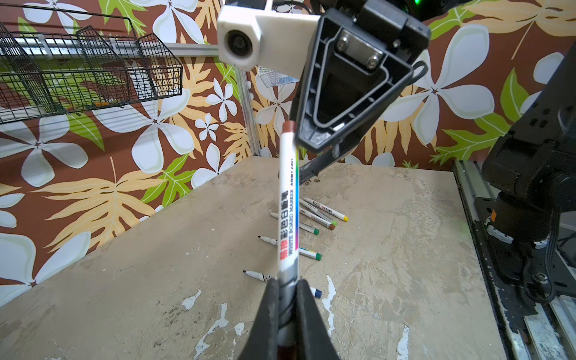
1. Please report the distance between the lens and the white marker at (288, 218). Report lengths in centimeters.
9.7 cm
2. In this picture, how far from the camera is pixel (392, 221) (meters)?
0.403 m
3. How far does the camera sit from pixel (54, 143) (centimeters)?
41.8 cm
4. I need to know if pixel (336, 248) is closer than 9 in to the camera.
no
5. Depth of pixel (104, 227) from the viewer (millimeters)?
503 mm
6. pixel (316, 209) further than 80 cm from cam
no
